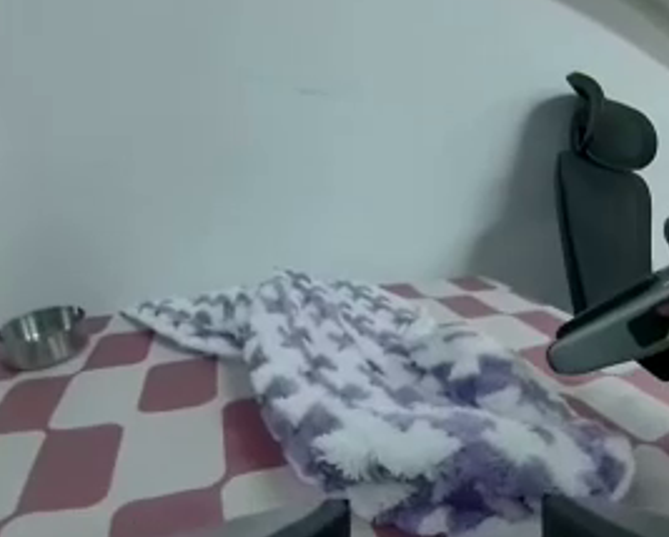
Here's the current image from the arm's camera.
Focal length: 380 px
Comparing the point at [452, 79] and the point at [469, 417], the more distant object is the point at [452, 79].
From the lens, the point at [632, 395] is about 249mm away.
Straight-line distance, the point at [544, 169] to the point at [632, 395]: 540mm.
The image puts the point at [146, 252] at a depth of 508mm.
